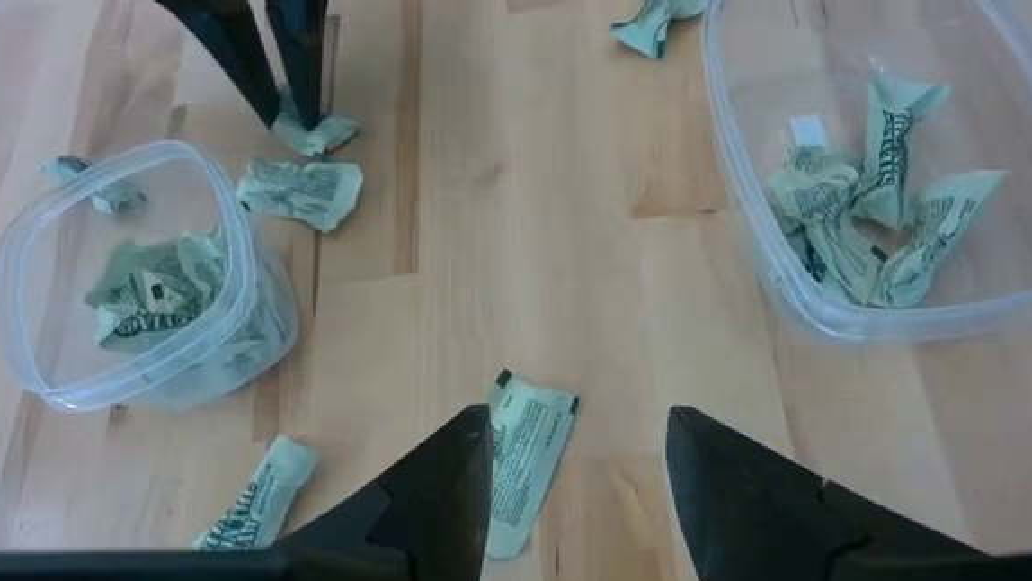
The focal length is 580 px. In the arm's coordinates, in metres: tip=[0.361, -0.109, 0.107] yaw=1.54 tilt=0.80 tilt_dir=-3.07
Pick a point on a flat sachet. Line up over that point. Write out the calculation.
Flat sachet: at (524, 457)
Where the gripper would land: (588, 508)
Gap right in the picture ~ -0.022 m
Gap up in the picture ~ 0.016 m
Picture right, in the arm's axes = (cos(yaw), sin(yaw)) = (cos(1.54), sin(1.54)) = (0.031, 1.000)
Picture up, in the arm's axes = (-sin(yaw), cos(yaw)) = (-1.000, 0.031)
Move = gap right * picture right + gap up * picture up = -0.022 * (0.031, 1.000) + 0.016 * (-1.000, 0.031) = (-0.017, -0.022) m
New position = tip + move = (0.361, -0.109) + (-0.017, -0.022) = (0.344, -0.131) m
Distance to move = sqrt((-0.017)**2 + (-0.022)**2) = 0.028 m
Lined up already (within 0.02 m)? 0.028 >= 0.02, so no
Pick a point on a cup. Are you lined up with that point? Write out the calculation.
Cup: at (146, 295)
Where the gripper would land: (588, 508)
Gap right in the picture ~ -0.152 m
Gap up in the picture ~ 0.067 m
Picture right, in the arm's axes = (cos(yaw), sin(yaw)) = (cos(1.54), sin(1.54)) = (0.031, 1.000)
Picture up, in the arm's axes = (-sin(yaw), cos(yaw)) = (-1.000, 0.031)
Move = gap right * picture right + gap up * picture up = -0.152 * (0.031, 1.000) + 0.067 * (-1.000, 0.031) = (-0.072, -0.150) m
New position = tip + move = (0.361, -0.109) + (-0.072, -0.150) = (0.289, -0.259) m
Distance to move = sqrt((-0.072)**2 + (-0.150)**2) = 0.166 m
Lined up (within 0.02 m)? 0.166 >= 0.02, so no
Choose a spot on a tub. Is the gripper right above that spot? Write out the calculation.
Tub: at (899, 162)
Where the gripper would land: (588, 508)
Gap right in the picture ~ 0.118 m
Gap up in the picture ~ 0.114 m
Picture right, in the arm's axes = (cos(yaw), sin(yaw)) = (cos(1.54), sin(1.54)) = (0.031, 1.000)
Picture up, in the arm's axes = (-sin(yaw), cos(yaw)) = (-1.000, 0.031)
Move = gap right * picture right + gap up * picture up = 0.118 * (0.031, 1.000) + 0.114 * (-1.000, 0.031) = (-0.110, 0.122) m
New position = tip + move = (0.361, -0.109) + (-0.110, 0.122) = (0.251, 0.013) m
Distance to move = sqrt((-0.110)**2 + 0.122**2) = 0.164 m
Lined up (within 0.02 m)? 0.164 >= 0.02, so no
